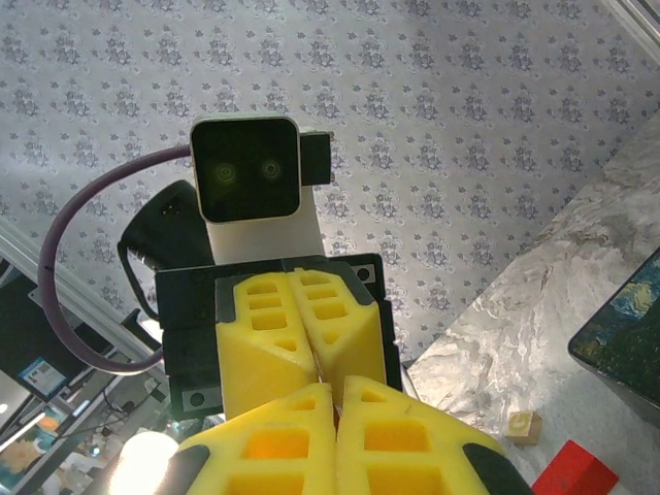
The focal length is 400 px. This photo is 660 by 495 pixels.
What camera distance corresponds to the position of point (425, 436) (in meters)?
0.067

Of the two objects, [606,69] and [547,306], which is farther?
[606,69]

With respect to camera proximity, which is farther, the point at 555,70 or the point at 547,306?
the point at 555,70

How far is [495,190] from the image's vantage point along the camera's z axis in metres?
0.716

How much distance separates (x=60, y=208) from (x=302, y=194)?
723 mm

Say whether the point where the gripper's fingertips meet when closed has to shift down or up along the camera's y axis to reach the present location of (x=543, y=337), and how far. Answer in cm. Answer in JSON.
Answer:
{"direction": "down", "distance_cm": 7.6}

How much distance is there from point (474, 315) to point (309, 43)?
53.4 cm

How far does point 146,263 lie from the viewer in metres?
0.220

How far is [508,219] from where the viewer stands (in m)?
0.722

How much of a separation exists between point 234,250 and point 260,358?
66 millimetres

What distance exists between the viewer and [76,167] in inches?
27.66

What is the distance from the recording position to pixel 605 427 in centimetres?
35.2

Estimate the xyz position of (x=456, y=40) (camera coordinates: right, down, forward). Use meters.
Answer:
(0.212, -0.352, 0.682)

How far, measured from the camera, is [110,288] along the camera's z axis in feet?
2.390

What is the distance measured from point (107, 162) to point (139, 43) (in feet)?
0.689

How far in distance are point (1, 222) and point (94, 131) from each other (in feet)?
0.753

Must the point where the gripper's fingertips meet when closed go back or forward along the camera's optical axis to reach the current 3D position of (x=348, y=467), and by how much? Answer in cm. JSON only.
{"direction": "back", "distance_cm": 3.6}

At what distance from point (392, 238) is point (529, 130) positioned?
12.04 inches

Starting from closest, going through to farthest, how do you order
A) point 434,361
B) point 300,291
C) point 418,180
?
point 300,291 < point 434,361 < point 418,180

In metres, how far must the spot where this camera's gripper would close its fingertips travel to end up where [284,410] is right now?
0.021

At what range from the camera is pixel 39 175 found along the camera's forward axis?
0.703m

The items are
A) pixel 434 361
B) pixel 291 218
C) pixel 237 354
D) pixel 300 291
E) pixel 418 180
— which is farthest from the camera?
pixel 418 180

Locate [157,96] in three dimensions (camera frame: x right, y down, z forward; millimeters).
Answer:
(-302, -260, 691)

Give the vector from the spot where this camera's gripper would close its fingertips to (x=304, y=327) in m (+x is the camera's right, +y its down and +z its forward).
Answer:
(-0.008, -0.014, 0.015)

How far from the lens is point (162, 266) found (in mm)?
220

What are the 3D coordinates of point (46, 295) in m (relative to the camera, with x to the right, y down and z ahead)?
(-0.125, 0.021, 0.174)

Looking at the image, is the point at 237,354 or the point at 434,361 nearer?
the point at 237,354
